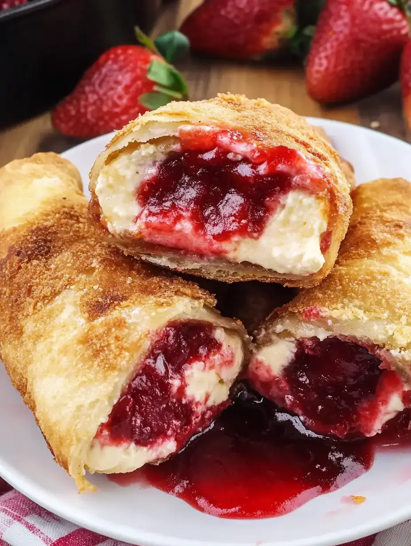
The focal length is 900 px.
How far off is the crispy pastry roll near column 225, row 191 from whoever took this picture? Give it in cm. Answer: ~18.3 cm.
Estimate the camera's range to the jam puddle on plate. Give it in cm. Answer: ~18.3 cm.
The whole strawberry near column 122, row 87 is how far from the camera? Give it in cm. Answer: ~27.5 cm.
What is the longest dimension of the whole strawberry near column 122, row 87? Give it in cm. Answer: ~4.8 cm.
